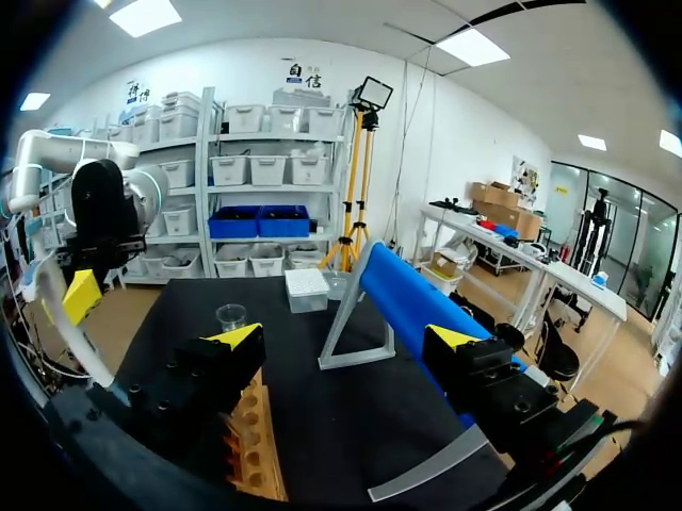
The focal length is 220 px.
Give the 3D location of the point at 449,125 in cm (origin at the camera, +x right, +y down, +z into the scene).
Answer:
(138.4, -165.5, 244.6)

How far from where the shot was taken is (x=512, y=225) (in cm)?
231.8

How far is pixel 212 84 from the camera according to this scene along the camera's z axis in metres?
1.532

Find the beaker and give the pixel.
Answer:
[231, 315]

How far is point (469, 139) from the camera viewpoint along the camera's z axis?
2.608m

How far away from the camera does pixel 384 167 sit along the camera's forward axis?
7.907ft

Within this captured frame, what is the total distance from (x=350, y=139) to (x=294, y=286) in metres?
1.478

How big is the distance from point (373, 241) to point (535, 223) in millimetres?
3440

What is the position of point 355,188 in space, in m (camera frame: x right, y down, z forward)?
(0.104, -0.636, 2.331)

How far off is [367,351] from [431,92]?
9.953 ft

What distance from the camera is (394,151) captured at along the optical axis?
2373 mm

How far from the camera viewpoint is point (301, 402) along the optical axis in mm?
320

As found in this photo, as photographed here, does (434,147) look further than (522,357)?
Yes

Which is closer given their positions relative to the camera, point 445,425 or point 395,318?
point 395,318

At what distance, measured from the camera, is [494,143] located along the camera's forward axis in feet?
9.035

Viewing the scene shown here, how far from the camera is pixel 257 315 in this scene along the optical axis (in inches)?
21.12

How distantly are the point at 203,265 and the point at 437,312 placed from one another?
86.00 inches

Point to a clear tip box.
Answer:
(306, 291)

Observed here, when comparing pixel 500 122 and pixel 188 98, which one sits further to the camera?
pixel 500 122
